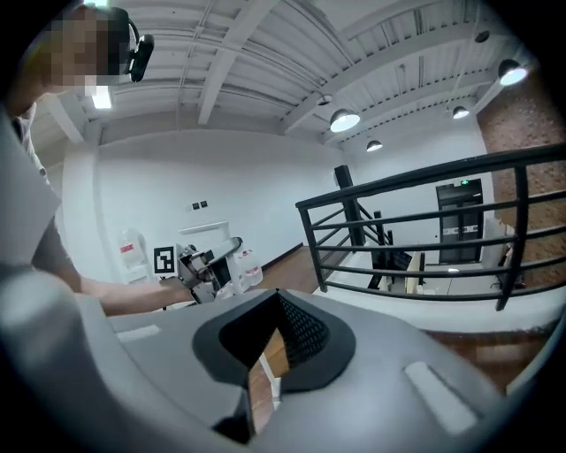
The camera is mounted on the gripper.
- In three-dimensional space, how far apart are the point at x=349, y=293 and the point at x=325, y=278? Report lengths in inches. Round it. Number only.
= 10
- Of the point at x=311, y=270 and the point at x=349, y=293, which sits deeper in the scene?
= point at x=311, y=270
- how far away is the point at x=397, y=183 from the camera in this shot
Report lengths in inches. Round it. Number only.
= 21
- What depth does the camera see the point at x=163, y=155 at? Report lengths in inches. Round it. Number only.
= 55
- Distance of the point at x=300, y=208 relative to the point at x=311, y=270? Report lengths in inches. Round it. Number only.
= 45
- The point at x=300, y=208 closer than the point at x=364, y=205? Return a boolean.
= True
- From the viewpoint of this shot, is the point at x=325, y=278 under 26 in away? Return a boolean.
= False
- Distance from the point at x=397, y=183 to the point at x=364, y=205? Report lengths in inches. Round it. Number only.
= 203
